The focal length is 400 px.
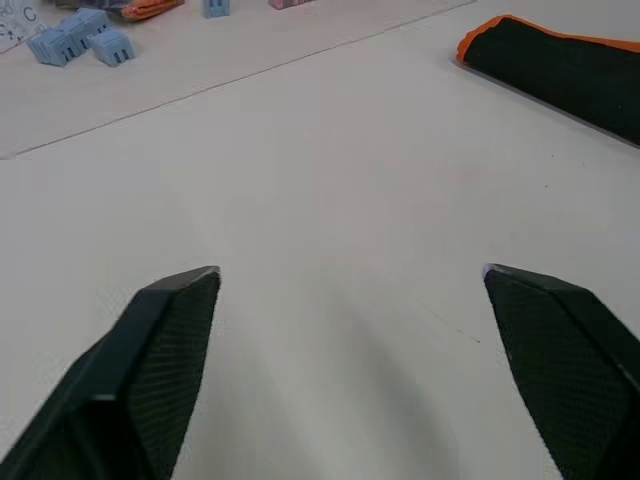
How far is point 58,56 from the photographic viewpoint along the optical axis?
14.03 inches

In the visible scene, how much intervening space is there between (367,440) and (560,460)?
0.078m

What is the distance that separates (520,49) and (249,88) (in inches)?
8.12

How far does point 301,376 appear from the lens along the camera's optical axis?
0.506 ft

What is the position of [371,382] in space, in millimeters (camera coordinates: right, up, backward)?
(20, -55, -152)

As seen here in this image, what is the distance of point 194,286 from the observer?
0.273 feet

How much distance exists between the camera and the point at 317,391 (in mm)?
150

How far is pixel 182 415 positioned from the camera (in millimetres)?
75

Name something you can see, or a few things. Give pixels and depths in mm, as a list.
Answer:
- roll (561,66): 271 mm

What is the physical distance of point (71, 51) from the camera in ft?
1.204

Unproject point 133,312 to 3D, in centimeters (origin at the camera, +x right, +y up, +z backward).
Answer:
(-3.2, -1.3, -6.8)

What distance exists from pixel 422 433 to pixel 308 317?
0.064 meters

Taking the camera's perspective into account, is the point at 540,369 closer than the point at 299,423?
Yes

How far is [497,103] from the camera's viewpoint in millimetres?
264

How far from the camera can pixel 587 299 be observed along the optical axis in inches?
2.82

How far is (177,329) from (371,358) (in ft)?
0.339

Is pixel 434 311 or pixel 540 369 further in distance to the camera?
pixel 434 311

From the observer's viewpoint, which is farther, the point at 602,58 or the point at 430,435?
the point at 602,58
